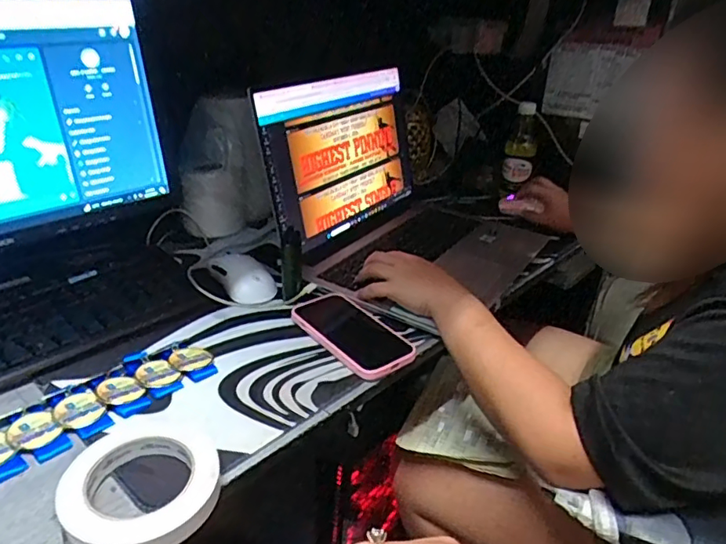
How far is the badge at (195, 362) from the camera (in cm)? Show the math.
Edge pixels: (168, 361), (214, 361)
Real size across the view ≈ 4.7 cm
Apparent size = 214 − 168 = 46 px
Focal length ≈ 550 px
Distance = focal length × real size ÷ apparent size = 550 × 4.7 ÷ 46 = 56.2 cm
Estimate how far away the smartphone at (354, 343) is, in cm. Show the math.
Edge pixels: (304, 302), (398, 369)
Real size across the view ≈ 13.2 cm
Apparent size = √((398 − 304)² + (369 − 302)²) = 115 px
Distance = focal length × real size ÷ apparent size = 550 × 13.2 ÷ 115 = 63.1 cm
